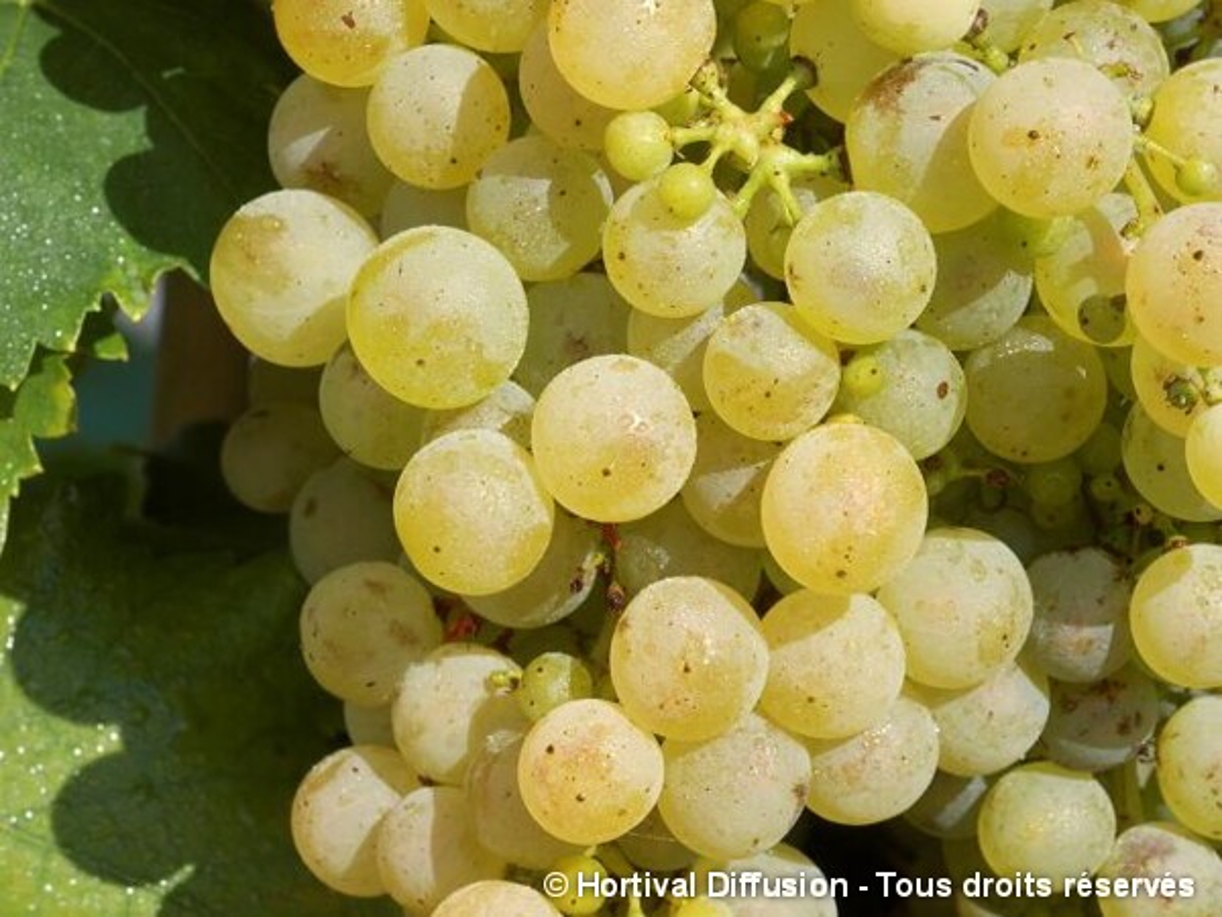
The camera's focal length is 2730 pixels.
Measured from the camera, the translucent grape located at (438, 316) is 23.8 cm away.
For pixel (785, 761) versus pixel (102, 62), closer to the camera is pixel (785, 761).
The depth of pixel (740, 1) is 25.1 cm.
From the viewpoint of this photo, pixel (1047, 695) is 25.6 cm away.
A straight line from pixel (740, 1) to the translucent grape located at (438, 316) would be 4.2 cm long.
